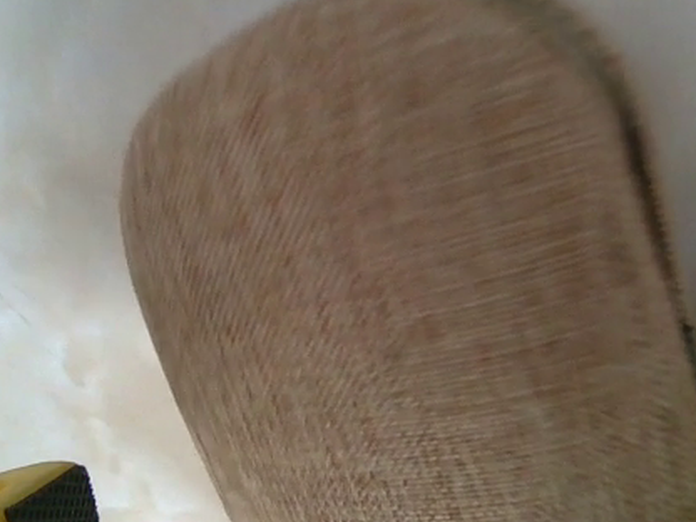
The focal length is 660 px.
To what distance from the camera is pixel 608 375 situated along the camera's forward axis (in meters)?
0.083

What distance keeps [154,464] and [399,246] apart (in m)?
0.085

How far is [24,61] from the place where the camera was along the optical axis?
0.110 meters

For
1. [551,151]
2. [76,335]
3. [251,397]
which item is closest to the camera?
[551,151]

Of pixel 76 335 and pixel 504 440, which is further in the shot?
pixel 76 335

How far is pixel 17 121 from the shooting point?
11.6 cm

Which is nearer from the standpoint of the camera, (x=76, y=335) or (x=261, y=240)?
(x=261, y=240)

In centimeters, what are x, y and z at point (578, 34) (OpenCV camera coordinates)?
(2.8, -2.8, 7.8)

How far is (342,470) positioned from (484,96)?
0.193 ft

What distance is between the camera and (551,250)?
0.262 feet

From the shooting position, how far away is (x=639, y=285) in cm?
7.9

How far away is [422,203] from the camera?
83 millimetres

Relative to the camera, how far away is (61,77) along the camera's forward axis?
0.109m

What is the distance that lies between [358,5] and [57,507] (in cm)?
7.5

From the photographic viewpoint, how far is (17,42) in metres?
0.109

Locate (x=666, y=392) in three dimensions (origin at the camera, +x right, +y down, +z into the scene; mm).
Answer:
(41, 17, 82)

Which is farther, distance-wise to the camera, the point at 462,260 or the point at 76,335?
the point at 76,335

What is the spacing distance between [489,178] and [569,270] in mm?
15

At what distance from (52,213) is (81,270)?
1.1 cm

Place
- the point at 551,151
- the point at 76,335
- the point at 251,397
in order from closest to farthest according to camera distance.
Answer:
the point at 551,151 → the point at 251,397 → the point at 76,335

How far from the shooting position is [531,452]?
0.089 metres

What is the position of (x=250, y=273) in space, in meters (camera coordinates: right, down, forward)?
(-0.013, 0.002, 0.094)
